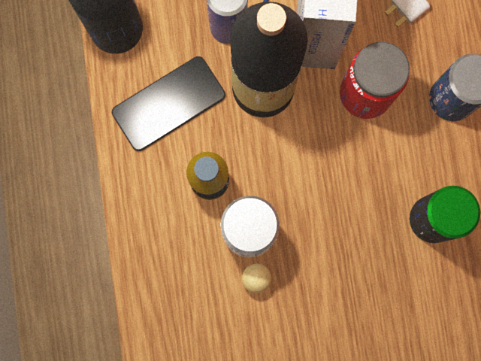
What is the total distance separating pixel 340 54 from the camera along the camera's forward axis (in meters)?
1.12

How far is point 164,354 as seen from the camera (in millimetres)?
1151

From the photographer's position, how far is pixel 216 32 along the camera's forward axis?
116.2 cm

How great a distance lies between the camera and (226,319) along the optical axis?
1157 millimetres

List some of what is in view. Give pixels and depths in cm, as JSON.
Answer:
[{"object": "can", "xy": [445, 214], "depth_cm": 105.3}]

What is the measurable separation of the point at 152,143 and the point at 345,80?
0.28 metres

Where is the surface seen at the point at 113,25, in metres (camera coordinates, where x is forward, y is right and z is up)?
(1.084, -0.161, 0.197)

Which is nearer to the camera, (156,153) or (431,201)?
(431,201)

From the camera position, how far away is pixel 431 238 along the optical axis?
1.11 m

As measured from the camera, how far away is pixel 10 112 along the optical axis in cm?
184.7

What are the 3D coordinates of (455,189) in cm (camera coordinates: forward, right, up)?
(105.6, 26.6, -1.2)

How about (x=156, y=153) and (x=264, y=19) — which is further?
(x=156, y=153)

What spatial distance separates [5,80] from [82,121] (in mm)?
192

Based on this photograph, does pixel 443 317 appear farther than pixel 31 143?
No

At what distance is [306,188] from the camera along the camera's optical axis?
46.43 inches

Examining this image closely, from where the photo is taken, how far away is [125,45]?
1.18 m

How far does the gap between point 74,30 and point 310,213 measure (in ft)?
3.00

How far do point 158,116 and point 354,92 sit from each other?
27.7cm
